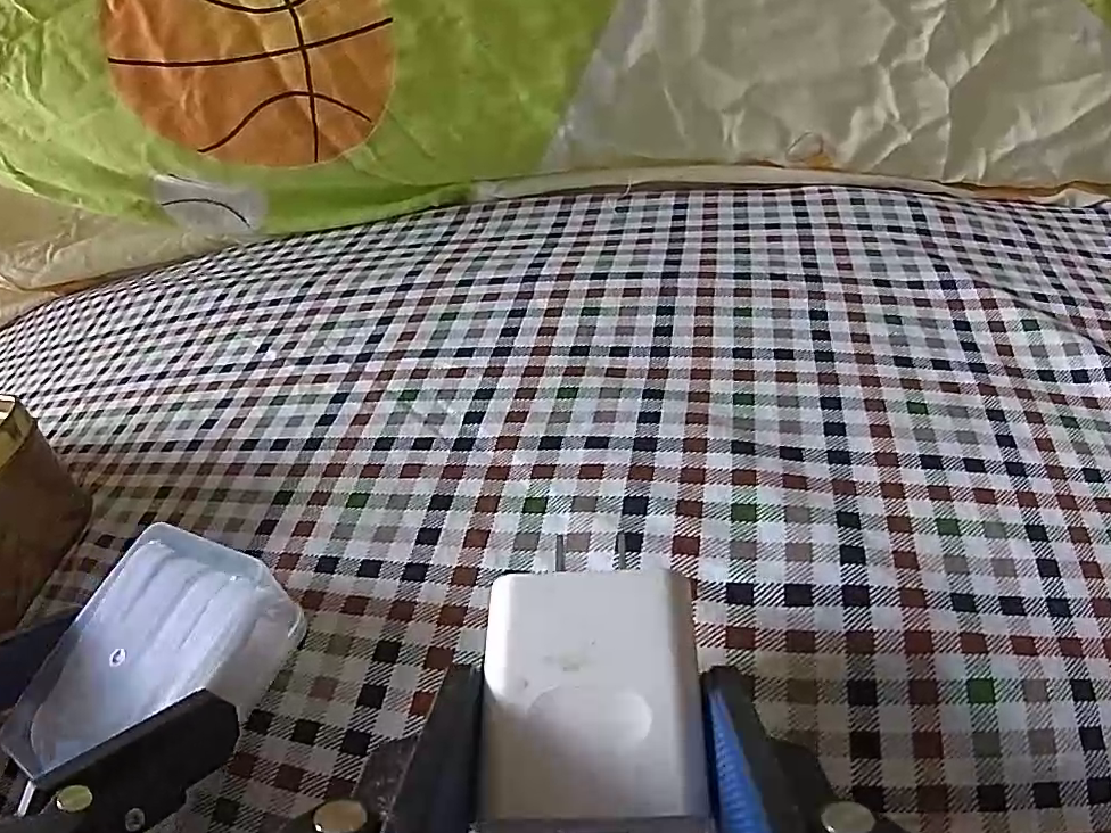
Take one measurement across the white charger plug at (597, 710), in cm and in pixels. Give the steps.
Real size ≈ 3.5 cm
Edges: (483, 713), (701, 709)
Size in the image = √((701 − 483)² + (713 − 709)²) = 218 px
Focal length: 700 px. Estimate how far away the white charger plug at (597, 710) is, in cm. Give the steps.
Distance = focal length × real size ÷ size in the image = 700 × 3.5 ÷ 218 = 11.2 cm
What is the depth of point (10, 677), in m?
0.126
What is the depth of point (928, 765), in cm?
12.4
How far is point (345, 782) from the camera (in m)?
0.138
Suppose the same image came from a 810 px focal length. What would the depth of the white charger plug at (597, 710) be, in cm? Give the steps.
Distance = focal length × real size ÷ size in the image = 810 × 3.5 ÷ 218 = 13.0 cm
